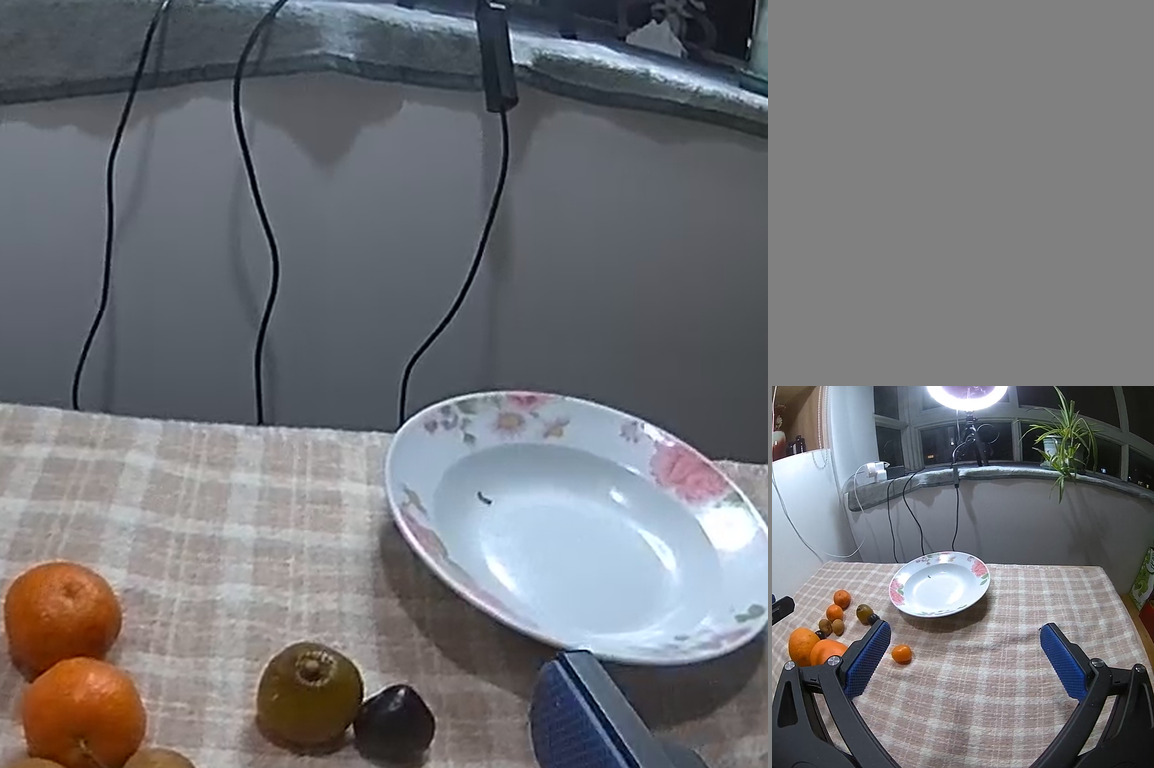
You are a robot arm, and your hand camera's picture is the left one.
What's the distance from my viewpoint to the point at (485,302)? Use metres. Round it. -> Approximately 0.60 m.
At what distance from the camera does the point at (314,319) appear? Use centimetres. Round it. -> Somewhere near 59 cm.
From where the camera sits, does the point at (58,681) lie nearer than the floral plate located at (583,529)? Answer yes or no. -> yes
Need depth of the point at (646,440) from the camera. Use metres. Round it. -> About 0.41 m.
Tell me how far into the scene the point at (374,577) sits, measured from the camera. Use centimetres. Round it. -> It's roughly 33 cm from the lens.
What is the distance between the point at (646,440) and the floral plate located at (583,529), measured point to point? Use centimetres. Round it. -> Looks like 6 cm.
